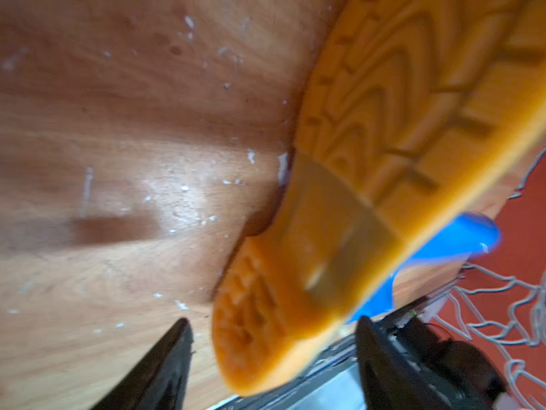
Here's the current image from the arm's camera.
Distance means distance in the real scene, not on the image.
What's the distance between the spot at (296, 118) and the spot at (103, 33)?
Around 0.085m.
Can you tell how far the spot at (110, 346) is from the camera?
Around 0.128m.
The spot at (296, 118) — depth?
Around 0.123m.
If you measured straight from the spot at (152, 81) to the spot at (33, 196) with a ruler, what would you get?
Around 0.057m.
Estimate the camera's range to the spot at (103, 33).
Around 0.070m.
